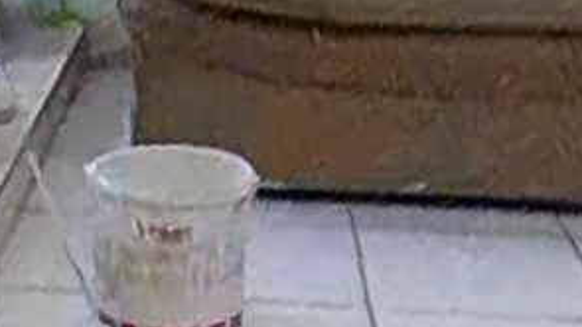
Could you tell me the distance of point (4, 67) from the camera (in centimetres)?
234.3

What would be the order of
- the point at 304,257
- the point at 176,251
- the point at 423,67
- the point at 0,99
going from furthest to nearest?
1. the point at 0,99
2. the point at 423,67
3. the point at 304,257
4. the point at 176,251

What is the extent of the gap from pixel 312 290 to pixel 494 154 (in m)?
0.456

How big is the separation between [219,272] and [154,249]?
88 mm

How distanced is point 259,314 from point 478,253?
338mm

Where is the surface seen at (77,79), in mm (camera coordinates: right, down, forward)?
(-392, -155, 2544)

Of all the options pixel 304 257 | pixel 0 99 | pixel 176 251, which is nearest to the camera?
pixel 176 251

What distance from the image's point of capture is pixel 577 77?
2003 mm

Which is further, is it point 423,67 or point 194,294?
point 423,67

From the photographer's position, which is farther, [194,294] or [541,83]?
[541,83]

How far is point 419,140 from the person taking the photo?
1921 mm

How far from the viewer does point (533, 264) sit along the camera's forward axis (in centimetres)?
175.3

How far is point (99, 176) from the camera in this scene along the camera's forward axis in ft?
4.753

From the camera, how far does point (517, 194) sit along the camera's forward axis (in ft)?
6.486

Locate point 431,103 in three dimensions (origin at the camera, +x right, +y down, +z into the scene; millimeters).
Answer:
(189, -81, 1917)

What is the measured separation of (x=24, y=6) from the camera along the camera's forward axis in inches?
96.22

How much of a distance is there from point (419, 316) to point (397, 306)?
2.8 cm

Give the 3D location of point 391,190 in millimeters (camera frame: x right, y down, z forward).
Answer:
(137, 37, 1920)

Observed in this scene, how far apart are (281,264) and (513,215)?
417 mm

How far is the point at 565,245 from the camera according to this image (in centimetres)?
181.4

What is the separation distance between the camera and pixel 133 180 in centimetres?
148.6

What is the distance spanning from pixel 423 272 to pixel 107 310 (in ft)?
1.399
